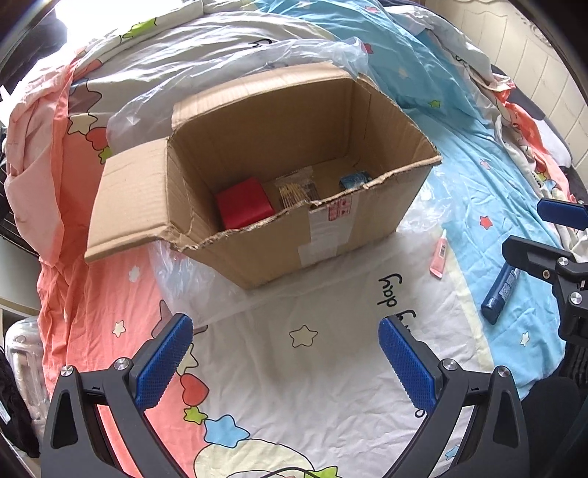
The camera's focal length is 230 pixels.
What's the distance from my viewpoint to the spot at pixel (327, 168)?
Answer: About 33.9 cm from the camera.
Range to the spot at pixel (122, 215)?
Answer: Approximately 14.6 cm.
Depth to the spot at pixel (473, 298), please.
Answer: Close to 24.4 cm.
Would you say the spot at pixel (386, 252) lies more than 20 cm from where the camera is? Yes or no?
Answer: Yes.
